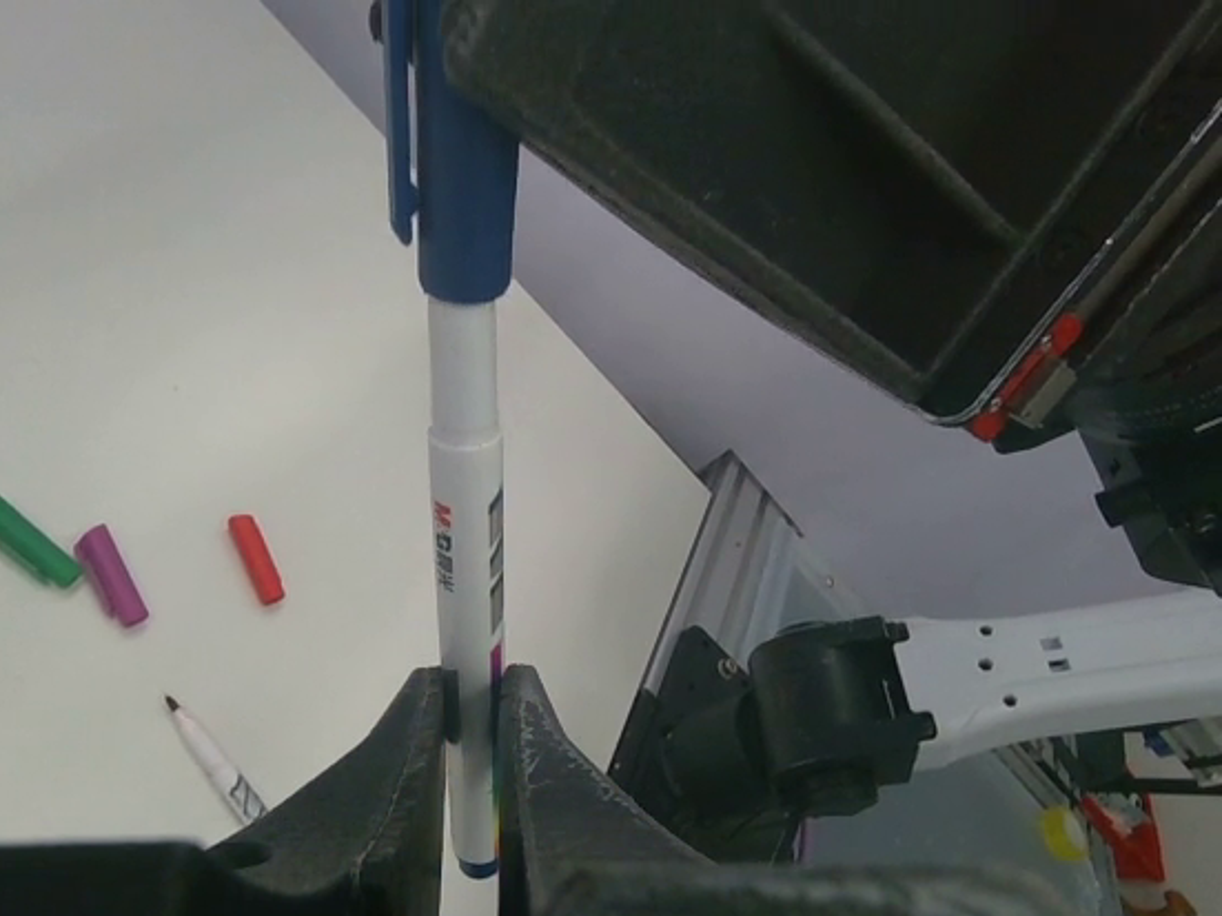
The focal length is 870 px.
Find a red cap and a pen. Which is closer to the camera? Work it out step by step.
Red cap: at (242, 526), depth ≈ 38.7 cm
Pen: at (209, 755), depth ≈ 33.6 cm
Depths: 33.6 < 38.7
Closer: pen
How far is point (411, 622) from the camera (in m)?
0.436
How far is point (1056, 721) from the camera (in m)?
0.388
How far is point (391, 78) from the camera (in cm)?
8.8
